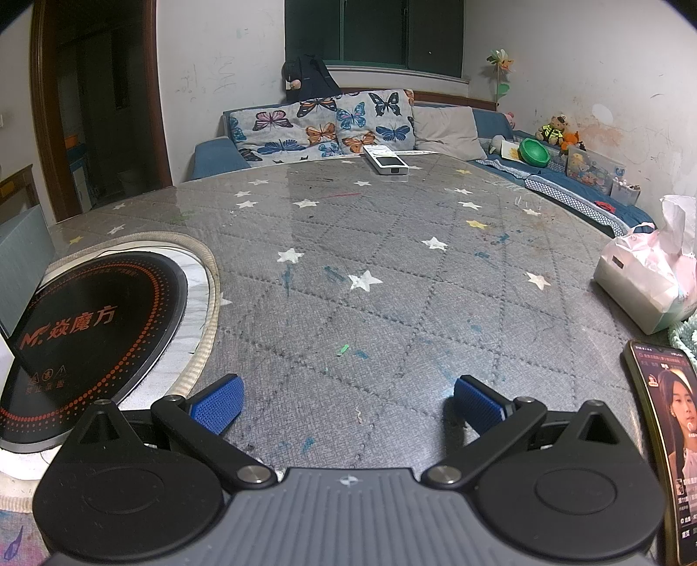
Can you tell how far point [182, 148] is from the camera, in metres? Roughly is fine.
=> 1.62 metres
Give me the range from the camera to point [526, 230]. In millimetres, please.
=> 317 millimetres
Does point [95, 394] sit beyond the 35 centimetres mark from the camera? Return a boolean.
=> false
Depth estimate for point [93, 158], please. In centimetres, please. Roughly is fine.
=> 247 centimetres
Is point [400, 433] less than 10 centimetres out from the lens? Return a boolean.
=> false
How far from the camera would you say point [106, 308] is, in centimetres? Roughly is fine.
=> 21 centimetres
